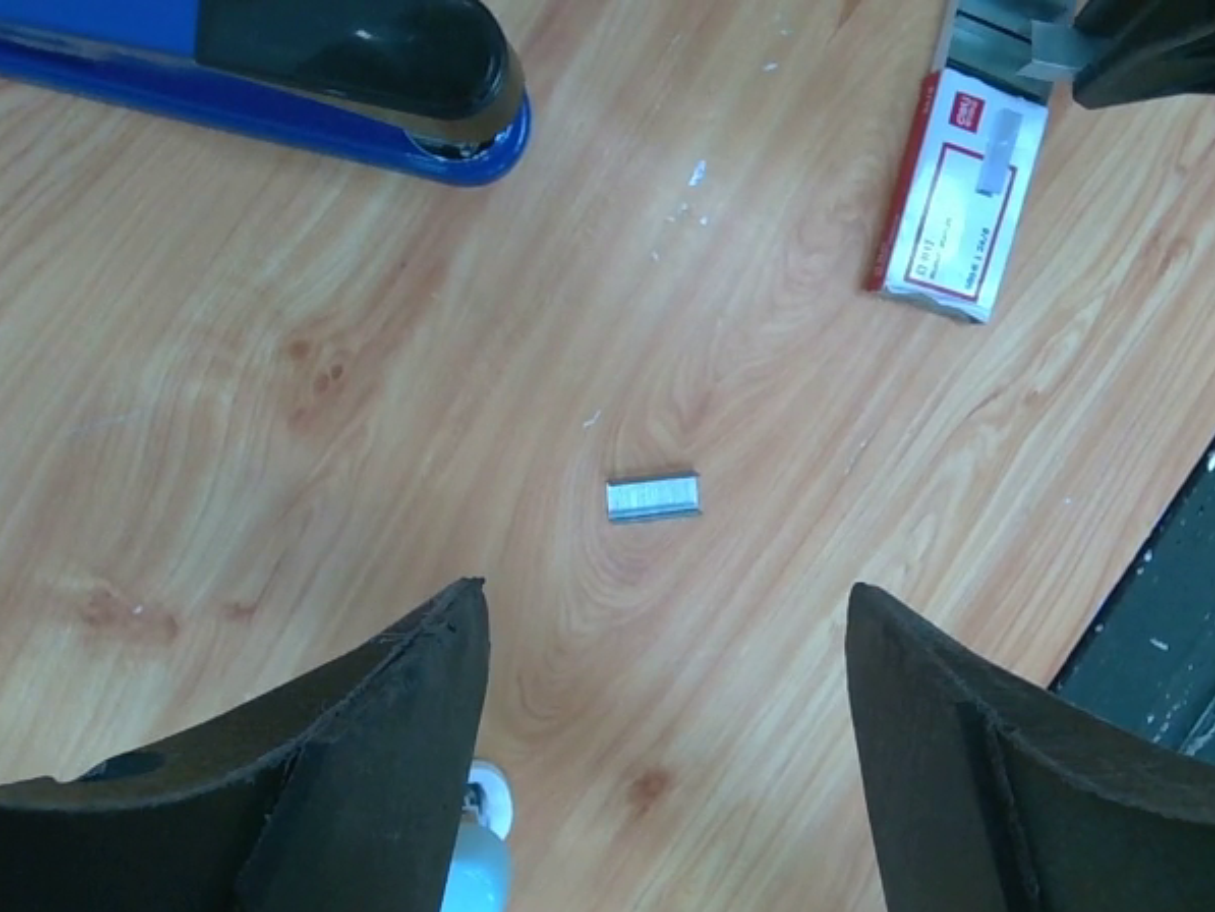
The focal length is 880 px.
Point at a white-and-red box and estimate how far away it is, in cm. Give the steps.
Pixel: (971, 151)
Opposite edges: (927, 306), (990, 83)
Size in the image = √((990 - 927)² + (306 - 83)²) = 232 px
True size ≈ 6.8 cm
Distance from the camera = focal length × true size / size in the image = 880 × 6.8 / 232 = 25.8 cm
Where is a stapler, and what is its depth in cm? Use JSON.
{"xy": [379, 82], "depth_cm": 18.5}
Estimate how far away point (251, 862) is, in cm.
6.5
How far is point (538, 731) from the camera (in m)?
0.285
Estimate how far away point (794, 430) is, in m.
0.284
